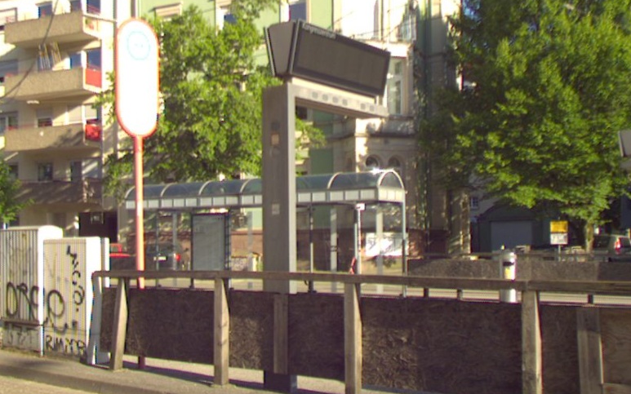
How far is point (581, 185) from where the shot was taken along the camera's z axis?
105 ft

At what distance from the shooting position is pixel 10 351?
9.14 metres

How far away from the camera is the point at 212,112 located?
106ft

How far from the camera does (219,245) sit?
2275cm

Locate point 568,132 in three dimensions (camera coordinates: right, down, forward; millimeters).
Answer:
(8912, -2198, 30398)

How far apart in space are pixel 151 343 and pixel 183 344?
46cm

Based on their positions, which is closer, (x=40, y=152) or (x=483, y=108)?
(x=483, y=108)

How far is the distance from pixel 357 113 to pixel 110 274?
3009 millimetres

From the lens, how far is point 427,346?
6204 mm

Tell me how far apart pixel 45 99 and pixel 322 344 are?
37.7m

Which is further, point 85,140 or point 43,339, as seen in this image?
point 85,140

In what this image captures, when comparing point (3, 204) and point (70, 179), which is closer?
point (3, 204)

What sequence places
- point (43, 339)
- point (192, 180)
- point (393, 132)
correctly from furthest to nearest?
point (393, 132), point (192, 180), point (43, 339)

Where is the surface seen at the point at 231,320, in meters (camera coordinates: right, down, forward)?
(-0.77, 1.09, 7.29)

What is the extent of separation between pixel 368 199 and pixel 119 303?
37.0 ft

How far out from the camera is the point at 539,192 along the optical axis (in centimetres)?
3174

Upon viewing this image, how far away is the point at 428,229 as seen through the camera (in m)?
41.1

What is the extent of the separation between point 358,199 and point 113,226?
31.5 m

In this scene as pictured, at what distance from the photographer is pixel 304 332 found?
6827 mm

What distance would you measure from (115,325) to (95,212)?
33648 millimetres

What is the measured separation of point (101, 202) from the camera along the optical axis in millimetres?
40426

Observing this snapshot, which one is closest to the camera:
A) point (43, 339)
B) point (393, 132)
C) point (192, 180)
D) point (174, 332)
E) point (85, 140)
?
point (174, 332)

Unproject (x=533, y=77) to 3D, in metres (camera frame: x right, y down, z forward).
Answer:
(7.96, -4.28, 31.49)
